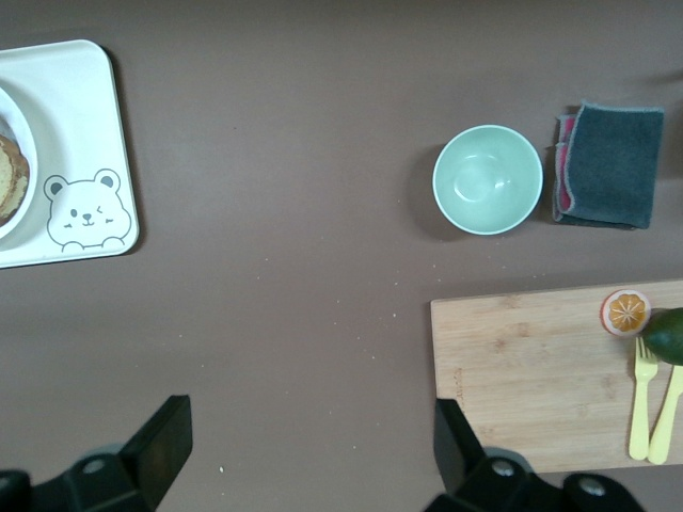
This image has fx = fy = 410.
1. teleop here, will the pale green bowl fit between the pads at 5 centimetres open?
No.
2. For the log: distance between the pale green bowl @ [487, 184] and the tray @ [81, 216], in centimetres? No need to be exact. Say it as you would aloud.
Fifty-two centimetres.
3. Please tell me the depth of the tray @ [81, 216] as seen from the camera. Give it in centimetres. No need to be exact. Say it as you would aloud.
Fifty-four centimetres.
